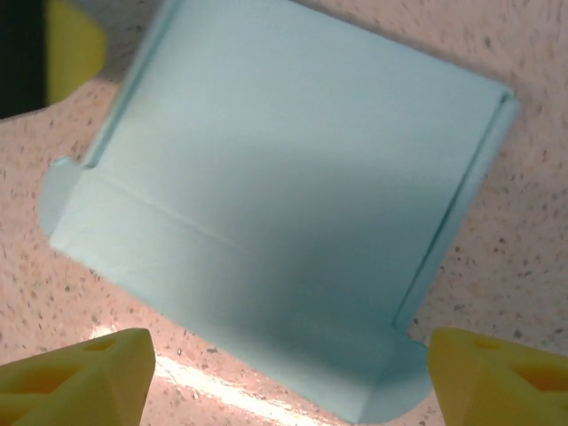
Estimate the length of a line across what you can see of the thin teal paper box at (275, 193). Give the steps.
Physical size ≈ 15.2 cm
Edge pixels: (103, 126), (441, 259)
Size in pixels = √((441 - 103)² + (259 - 126)²) = 363 px
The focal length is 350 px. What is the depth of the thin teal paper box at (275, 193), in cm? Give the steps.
Depth = focal length · physical size / size in pixels = 350 · 15.2 / 363 = 14.7 cm
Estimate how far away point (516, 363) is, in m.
0.070
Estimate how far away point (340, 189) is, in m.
0.137
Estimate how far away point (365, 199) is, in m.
0.135
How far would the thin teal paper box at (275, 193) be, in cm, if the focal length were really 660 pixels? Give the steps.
Depth = focal length · physical size / size in pixels = 660 · 15.2 / 363 = 27.6 cm
